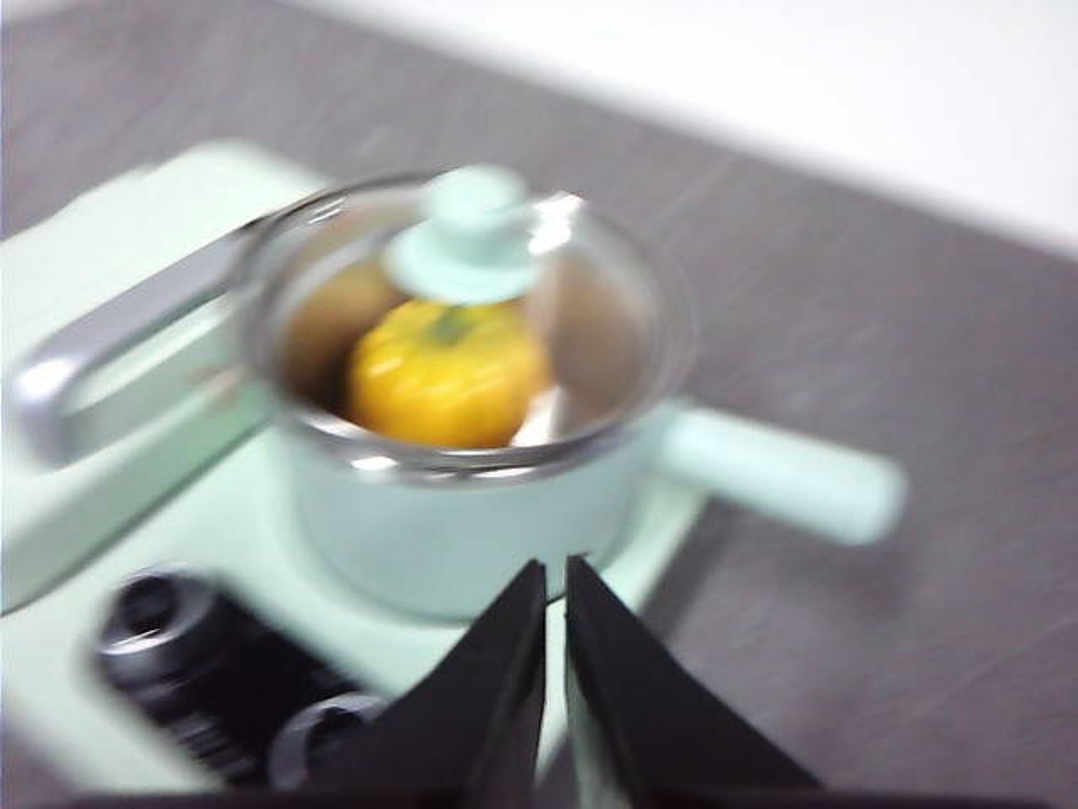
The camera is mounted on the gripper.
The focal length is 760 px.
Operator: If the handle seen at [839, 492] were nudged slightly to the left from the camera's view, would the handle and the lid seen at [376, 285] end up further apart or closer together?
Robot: Closer together.
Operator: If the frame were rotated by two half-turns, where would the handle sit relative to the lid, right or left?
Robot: Right.
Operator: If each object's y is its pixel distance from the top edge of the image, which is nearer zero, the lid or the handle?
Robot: The lid.
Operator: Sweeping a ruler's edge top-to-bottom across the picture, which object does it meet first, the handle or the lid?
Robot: The lid.
